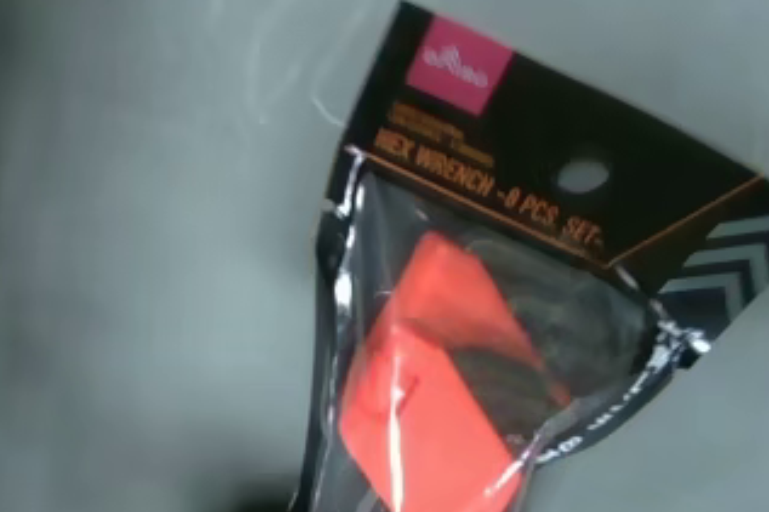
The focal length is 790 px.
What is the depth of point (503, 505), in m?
0.145
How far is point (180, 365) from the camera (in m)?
0.158
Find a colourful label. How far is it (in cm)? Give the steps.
Pixel: (459, 59)
Edge pixels: (419, 47), (498, 84)
Apparent size = sqrt((498 - 419)^2 + (84 - 47)^2) = 87 px
Physical size ≈ 1.5 cm
Distance from the camera = focal length * physical size / apparent size = 790 * 1.5 / 87 = 13.6 cm
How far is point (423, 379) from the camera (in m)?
0.143
